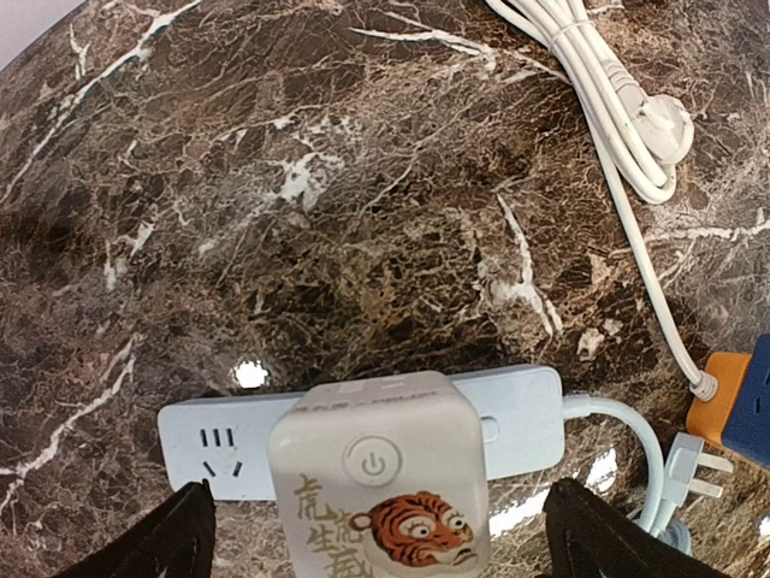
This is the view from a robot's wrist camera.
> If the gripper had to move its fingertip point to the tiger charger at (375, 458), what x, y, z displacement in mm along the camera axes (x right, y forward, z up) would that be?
(-2, 4, 13)
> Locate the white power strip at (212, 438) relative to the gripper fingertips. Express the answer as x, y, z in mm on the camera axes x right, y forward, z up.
(-71, 66, -9)
